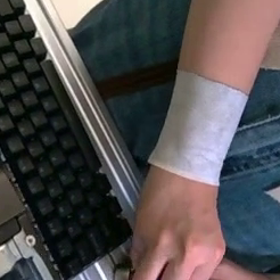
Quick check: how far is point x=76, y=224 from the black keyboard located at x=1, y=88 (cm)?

Roughly 13.3 centimeters

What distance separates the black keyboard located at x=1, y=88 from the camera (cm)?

Roughly 37.3 centimeters

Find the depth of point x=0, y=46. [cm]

Roughly 38.8 centimeters

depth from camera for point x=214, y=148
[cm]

Roughly 39.1 centimeters

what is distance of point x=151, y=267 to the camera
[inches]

Roughly 15.4 inches

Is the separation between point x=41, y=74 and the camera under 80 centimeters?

Yes

